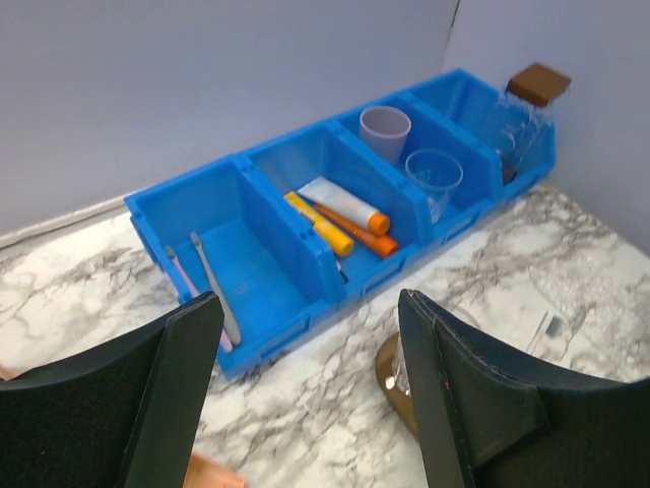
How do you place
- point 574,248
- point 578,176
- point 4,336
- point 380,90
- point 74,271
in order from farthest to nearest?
point 380,90 → point 578,176 → point 574,248 → point 74,271 → point 4,336

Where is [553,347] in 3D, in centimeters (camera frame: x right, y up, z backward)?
(29.2, -12.7, -51.3)

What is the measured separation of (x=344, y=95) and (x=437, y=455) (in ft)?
2.43

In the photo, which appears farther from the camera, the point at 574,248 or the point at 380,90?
the point at 380,90

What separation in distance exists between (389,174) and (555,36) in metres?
0.40

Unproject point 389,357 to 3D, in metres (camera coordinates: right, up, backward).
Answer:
(0.070, -0.125, -0.461)

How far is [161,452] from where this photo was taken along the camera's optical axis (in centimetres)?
9.5

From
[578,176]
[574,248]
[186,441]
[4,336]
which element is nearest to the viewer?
[186,441]

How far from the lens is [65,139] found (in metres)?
0.53

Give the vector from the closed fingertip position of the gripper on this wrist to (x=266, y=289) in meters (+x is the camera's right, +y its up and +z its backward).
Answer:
(-0.076, -0.035, -0.384)

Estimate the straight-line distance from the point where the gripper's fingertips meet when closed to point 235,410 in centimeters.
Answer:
34.8

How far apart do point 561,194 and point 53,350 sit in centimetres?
80.0

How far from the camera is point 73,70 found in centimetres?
48.0

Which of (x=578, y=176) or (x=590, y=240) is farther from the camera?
(x=578, y=176)

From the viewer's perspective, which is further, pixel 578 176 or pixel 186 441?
pixel 578 176

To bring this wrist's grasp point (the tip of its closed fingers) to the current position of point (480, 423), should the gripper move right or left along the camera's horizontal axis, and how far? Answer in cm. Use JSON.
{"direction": "right", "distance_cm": 3.6}

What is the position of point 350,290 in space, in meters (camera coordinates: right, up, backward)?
(0.027, -0.049, -0.481)

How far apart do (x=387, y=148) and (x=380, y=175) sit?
8.8 cm

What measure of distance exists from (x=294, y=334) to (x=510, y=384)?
418mm

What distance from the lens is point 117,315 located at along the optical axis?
0.50 m

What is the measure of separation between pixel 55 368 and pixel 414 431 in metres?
0.41

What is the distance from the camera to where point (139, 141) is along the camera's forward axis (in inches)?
23.16

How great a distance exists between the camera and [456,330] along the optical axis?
10.1 centimetres

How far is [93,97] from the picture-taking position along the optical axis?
0.51 meters

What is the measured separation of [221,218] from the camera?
0.58 meters

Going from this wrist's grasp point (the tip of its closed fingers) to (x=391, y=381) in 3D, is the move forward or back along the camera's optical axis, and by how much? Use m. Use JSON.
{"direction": "forward", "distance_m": 0.295}

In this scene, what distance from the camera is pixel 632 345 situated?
521 millimetres
